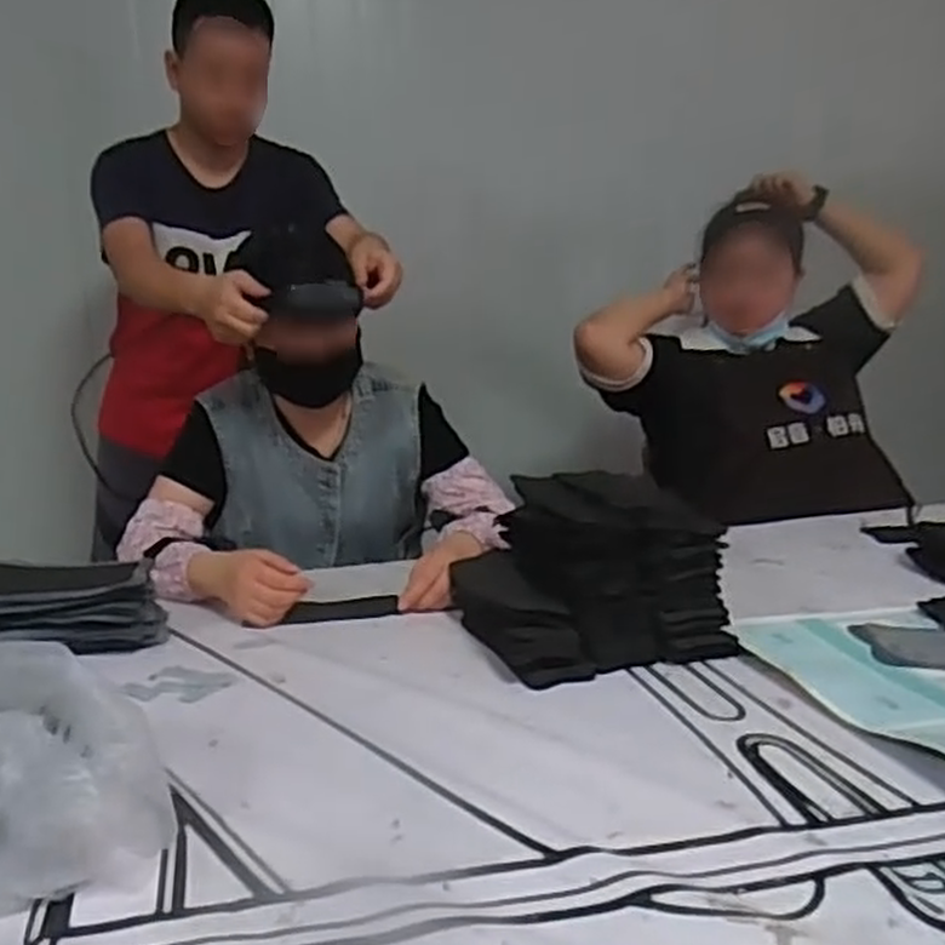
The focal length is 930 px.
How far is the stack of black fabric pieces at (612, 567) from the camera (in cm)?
98.8
